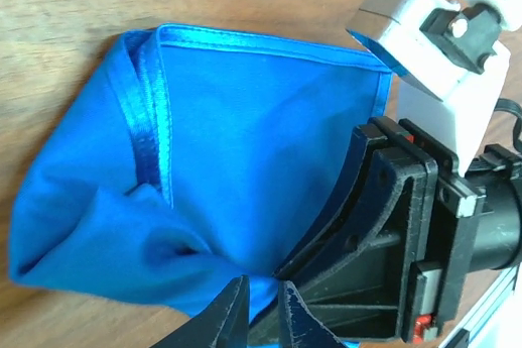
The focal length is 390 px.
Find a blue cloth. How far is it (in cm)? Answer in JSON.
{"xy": [191, 162], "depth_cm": 17.8}
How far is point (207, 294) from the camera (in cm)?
18.2
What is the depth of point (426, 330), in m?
0.193
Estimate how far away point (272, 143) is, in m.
0.209
